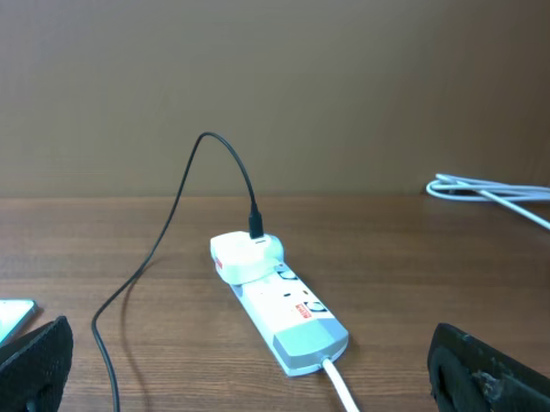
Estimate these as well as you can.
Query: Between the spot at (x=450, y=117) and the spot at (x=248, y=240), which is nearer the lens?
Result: spot at (x=248, y=240)
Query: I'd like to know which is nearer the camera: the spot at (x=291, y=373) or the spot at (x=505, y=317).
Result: spot at (x=291, y=373)
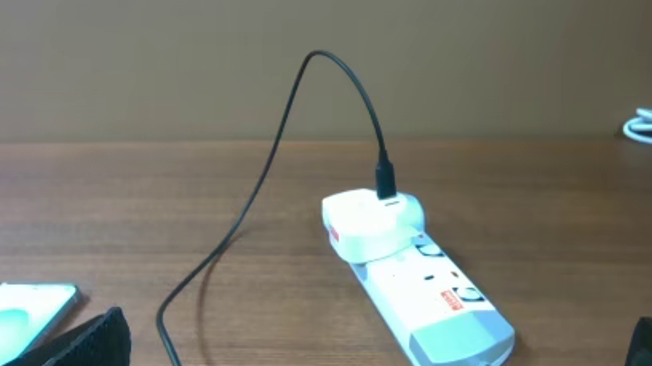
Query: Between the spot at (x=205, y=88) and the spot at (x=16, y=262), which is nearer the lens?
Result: spot at (x=16, y=262)
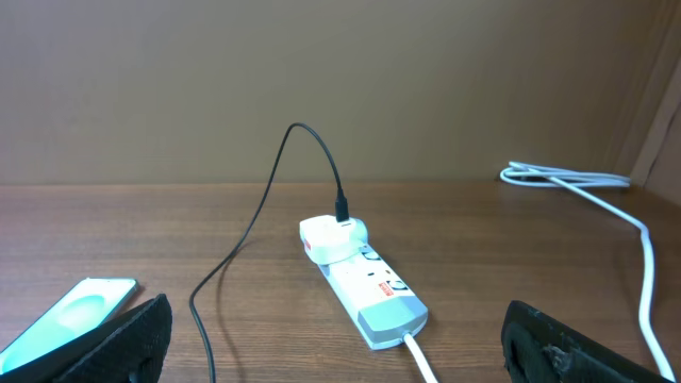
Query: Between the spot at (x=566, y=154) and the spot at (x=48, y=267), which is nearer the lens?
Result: spot at (x=48, y=267)
